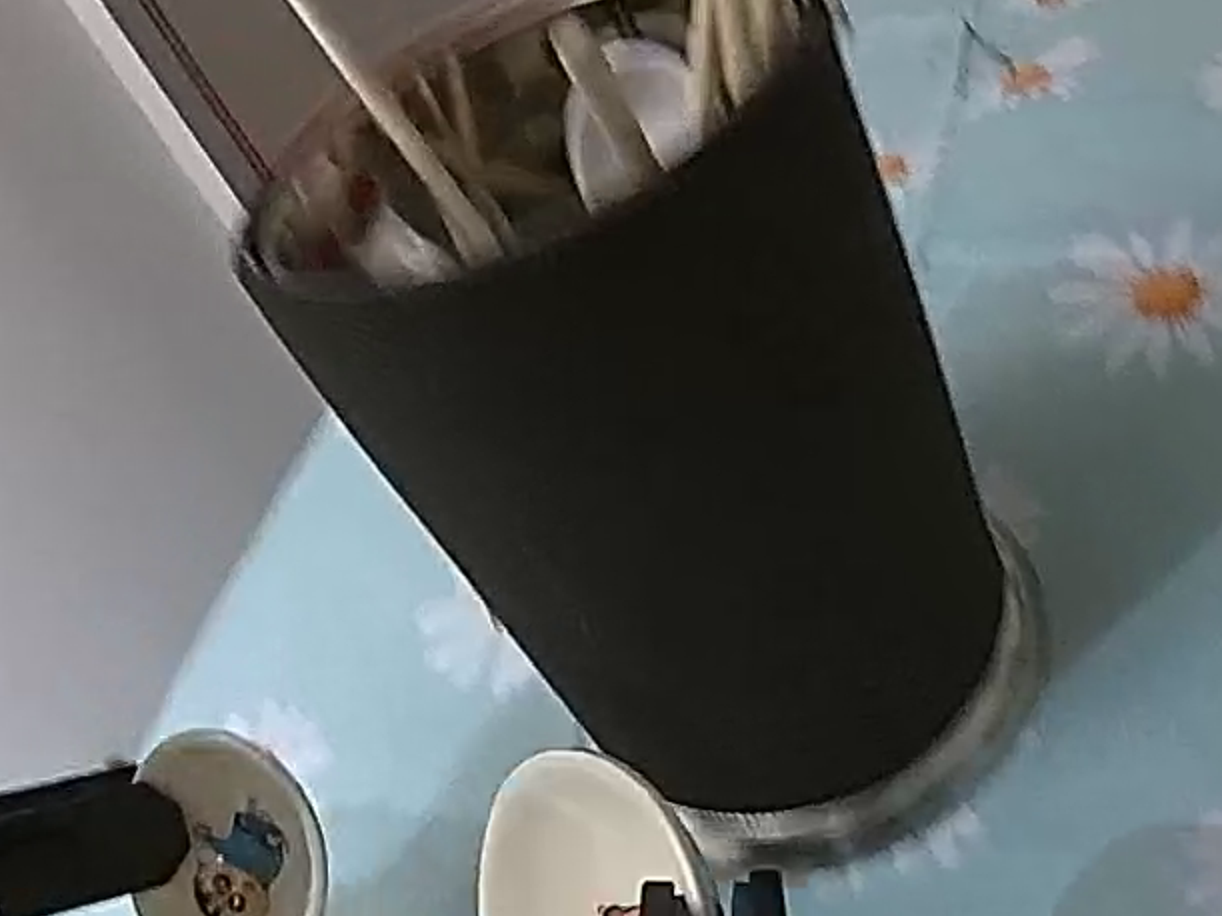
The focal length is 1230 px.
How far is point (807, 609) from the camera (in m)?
0.220
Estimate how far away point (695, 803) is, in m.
0.273
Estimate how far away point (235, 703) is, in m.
0.377
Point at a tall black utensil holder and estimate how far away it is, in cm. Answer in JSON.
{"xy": [673, 431], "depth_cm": 18.4}
